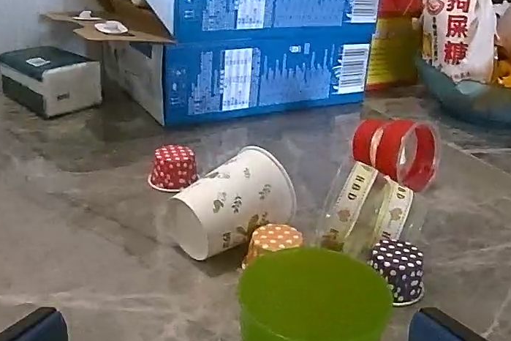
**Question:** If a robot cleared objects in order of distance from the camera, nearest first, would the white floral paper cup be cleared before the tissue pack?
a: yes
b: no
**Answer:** a

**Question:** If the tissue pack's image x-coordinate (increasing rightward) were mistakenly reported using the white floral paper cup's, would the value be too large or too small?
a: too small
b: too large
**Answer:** b

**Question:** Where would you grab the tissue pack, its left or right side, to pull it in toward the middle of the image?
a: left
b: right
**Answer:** b

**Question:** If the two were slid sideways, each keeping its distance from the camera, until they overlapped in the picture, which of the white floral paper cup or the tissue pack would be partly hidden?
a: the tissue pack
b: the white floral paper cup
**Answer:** a

